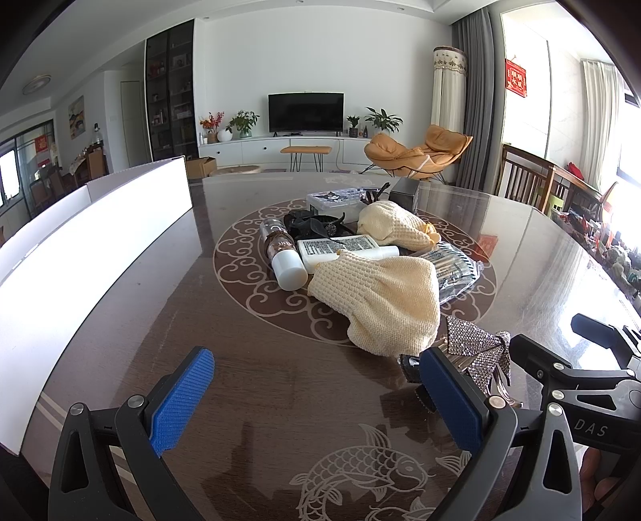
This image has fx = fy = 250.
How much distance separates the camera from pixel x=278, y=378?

15.4 centimeters.

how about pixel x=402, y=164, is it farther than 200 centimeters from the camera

No.

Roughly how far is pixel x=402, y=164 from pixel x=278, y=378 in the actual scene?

185.4 centimeters.

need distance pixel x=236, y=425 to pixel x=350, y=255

15.0 centimeters.

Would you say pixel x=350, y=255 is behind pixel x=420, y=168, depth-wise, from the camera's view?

No.

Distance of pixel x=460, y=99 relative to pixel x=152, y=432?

312.6 centimeters.

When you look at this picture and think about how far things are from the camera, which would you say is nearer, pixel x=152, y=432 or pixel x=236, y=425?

Pixel x=152, y=432.

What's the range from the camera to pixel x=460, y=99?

180.5 centimeters.

